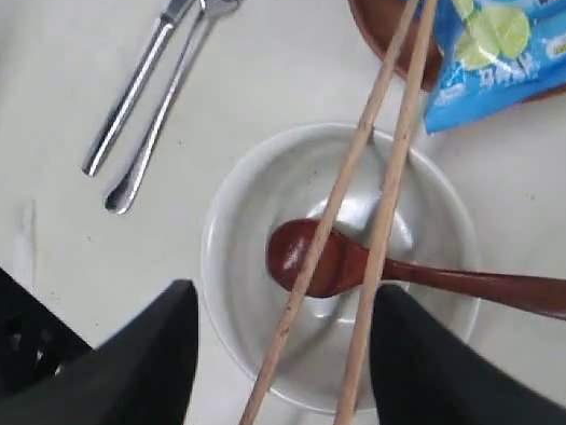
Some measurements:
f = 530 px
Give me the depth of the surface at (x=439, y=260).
Approximately 0.255 meters.
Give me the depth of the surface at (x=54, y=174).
Approximately 0.360 meters.
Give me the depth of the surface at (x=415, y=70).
Approximately 0.238 meters.
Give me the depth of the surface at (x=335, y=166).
Approximately 0.274 meters.
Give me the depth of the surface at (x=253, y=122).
Approximately 0.307 meters.
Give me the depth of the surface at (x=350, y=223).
Approximately 0.286 meters.
